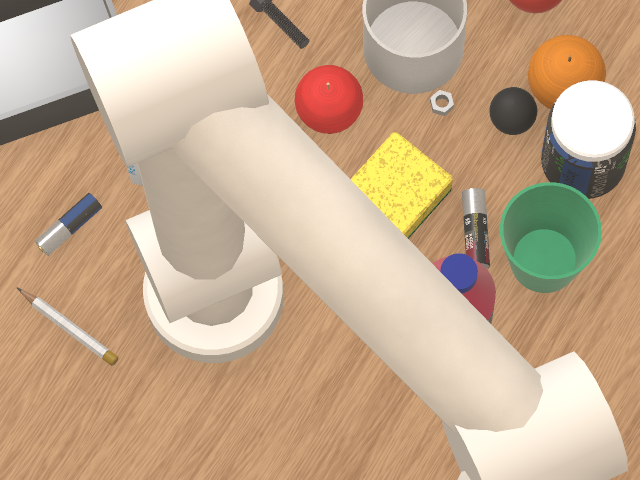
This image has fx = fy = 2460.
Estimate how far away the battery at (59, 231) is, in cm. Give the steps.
True size ≈ 6.7 cm
Edges: (40, 249), (96, 199)
Size in pixels = √((96 − 40)² + (249 − 199)²) = 75 px
Depth = focal length × true size / size in pixels = 2460 × 6.7 / 75 = 219.8 cm
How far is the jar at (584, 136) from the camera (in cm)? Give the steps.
True size ≈ 7.4 cm
Edges: (547, 126), (630, 150)
Size in pixels = √((630 − 547)² + (150 − 126)²) = 86 px
Depth = focal length × true size / size in pixels = 2460 × 7.4 / 86 = 211.7 cm
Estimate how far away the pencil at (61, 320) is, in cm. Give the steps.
True size ≈ 11.2 cm
Edges: (17, 287), (115, 361)
Size in pixels = √((115 − 17)² + (361 − 287)²) = 123 px
Depth = focal length × true size / size in pixels = 2460 × 11.2 / 123 = 224.0 cm
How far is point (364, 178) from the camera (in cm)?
217.2
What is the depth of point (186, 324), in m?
2.132
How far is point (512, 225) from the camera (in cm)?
213.7
